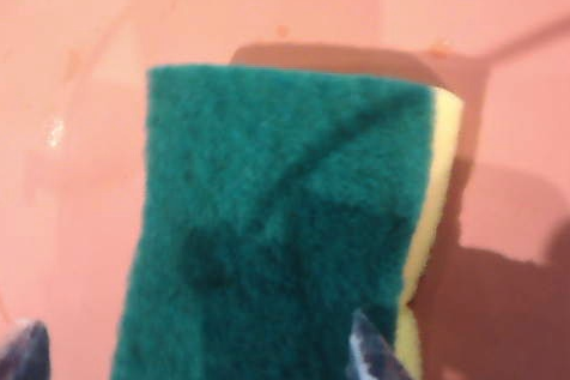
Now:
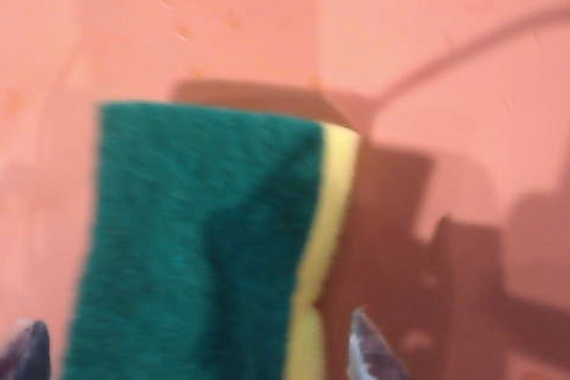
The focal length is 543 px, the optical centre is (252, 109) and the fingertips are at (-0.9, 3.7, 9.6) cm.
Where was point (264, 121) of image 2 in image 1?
[355, 86]
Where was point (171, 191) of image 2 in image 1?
[241, 168]
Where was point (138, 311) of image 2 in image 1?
[203, 307]
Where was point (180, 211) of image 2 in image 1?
[252, 192]
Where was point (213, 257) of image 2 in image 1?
[294, 247]
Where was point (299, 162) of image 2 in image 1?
[399, 134]
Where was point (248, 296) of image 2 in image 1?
[336, 295]
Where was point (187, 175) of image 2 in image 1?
[260, 150]
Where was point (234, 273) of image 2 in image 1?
[319, 267]
